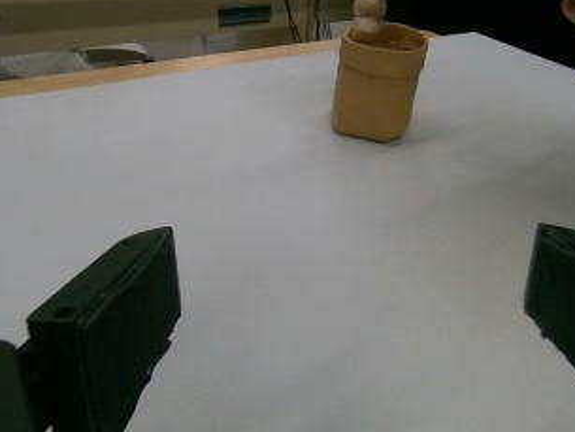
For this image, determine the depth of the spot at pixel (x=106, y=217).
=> around 25.0 cm
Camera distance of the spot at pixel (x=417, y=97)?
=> around 41.7 cm
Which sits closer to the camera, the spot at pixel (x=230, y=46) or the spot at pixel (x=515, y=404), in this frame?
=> the spot at pixel (x=515, y=404)
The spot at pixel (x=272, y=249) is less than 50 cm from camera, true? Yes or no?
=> yes
